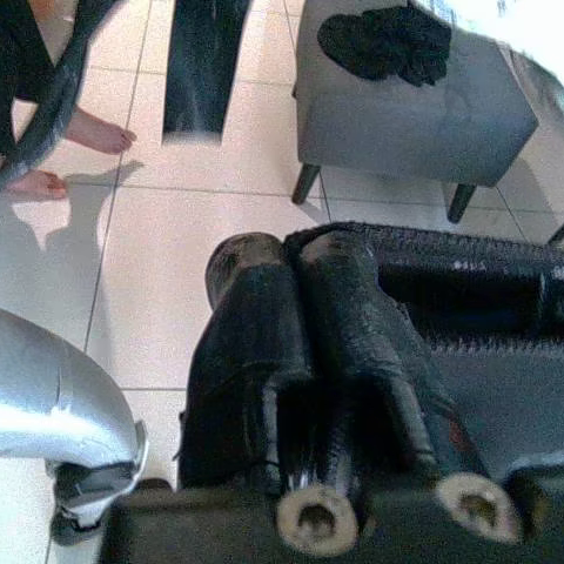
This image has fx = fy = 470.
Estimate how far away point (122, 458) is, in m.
0.417
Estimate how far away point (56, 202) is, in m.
1.040
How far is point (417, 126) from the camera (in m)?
0.922
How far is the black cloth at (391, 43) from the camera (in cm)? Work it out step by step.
Real span ≈ 26.6 cm
Edge pixels: (319, 33), (448, 51)
Span in pixels = √((448 − 319)² + (51 − 33)²) = 130 px
Depth = focal length × real span / span in pixels = 470 × 26.6 / 130 = 96.2 cm
